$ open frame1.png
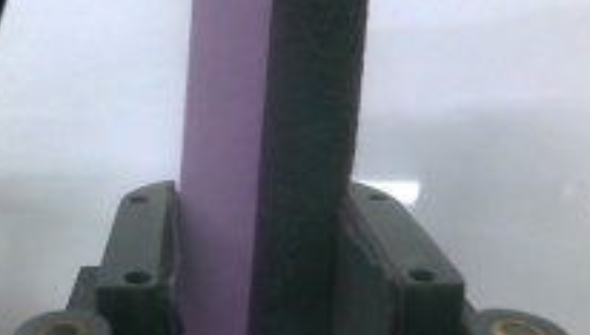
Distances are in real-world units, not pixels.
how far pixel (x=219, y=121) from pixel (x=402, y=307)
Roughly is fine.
~34 mm

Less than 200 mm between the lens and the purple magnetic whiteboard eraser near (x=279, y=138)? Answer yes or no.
yes

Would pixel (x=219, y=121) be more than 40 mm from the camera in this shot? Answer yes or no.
yes

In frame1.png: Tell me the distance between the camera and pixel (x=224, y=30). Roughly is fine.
~85 mm

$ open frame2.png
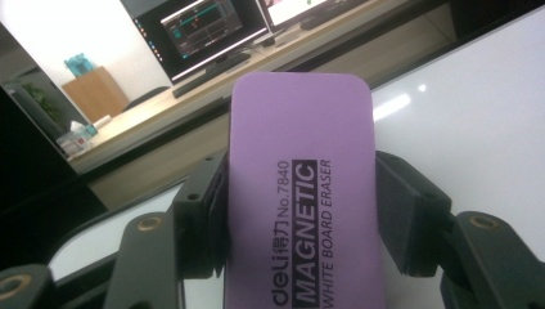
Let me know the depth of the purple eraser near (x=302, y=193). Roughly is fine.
~86 mm

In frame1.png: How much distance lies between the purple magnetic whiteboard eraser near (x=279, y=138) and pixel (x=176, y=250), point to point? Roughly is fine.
~21 mm

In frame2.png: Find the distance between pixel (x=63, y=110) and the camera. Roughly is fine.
~4279 mm

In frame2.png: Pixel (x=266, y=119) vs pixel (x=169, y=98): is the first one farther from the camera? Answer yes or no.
no

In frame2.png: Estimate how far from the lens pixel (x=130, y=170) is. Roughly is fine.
~1125 mm

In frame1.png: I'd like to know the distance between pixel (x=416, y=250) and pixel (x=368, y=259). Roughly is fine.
~6 mm

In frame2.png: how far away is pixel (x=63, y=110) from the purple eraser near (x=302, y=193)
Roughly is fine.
~5349 mm

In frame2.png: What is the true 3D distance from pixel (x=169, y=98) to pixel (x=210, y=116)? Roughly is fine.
~603 mm

